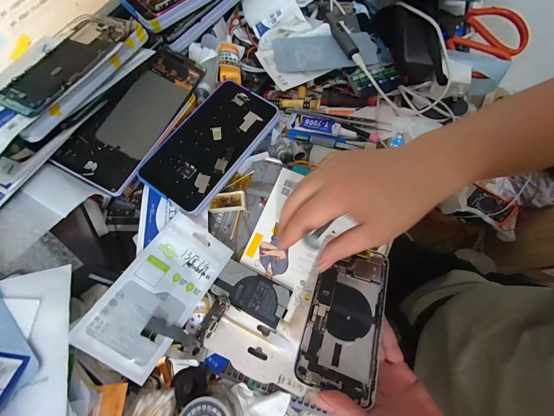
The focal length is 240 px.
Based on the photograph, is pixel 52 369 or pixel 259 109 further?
pixel 259 109

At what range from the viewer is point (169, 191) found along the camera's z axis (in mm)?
294

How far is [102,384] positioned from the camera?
0.726 feet

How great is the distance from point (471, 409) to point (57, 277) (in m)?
0.449

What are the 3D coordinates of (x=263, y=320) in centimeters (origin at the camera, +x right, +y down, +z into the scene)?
(-1.5, 12.3, 25.9)

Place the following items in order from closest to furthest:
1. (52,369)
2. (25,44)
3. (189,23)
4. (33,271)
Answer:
(52,369) → (33,271) → (25,44) → (189,23)

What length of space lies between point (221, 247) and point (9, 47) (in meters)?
0.332

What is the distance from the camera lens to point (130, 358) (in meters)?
0.222

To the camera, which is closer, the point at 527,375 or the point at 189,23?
the point at 527,375

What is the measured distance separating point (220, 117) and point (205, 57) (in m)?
0.119

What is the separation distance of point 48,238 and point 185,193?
0.474 ft

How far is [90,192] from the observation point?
0.942ft

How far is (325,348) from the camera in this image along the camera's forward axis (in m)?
0.228

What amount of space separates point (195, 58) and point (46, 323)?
381 mm

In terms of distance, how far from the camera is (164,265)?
0.827ft

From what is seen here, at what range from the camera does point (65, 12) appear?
0.301m

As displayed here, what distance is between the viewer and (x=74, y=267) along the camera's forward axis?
23.5 cm

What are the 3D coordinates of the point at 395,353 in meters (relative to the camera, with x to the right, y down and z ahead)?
(0.116, 0.143, 0.232)

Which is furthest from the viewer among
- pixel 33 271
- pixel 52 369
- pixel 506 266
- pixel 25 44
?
pixel 506 266

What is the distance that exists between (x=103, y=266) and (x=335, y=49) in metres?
0.426

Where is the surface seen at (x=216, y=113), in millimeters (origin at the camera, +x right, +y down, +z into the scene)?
(-85, -133, 332)

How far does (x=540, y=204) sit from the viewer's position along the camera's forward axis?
734mm

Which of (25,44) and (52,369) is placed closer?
(52,369)
